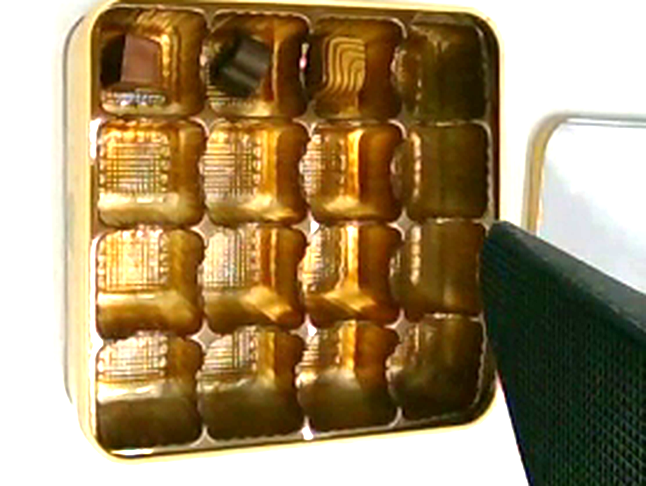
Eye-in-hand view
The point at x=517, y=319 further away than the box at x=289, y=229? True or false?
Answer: False
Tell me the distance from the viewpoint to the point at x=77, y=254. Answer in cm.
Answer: About 36 centimetres
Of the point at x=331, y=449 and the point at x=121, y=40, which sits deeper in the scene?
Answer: The point at x=331, y=449
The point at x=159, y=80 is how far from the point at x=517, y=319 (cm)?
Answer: About 25 centimetres
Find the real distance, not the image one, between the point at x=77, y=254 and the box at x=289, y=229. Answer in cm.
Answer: About 10 centimetres
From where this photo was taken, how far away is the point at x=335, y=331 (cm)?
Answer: About 41 centimetres
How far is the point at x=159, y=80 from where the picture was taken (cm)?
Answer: About 36 centimetres
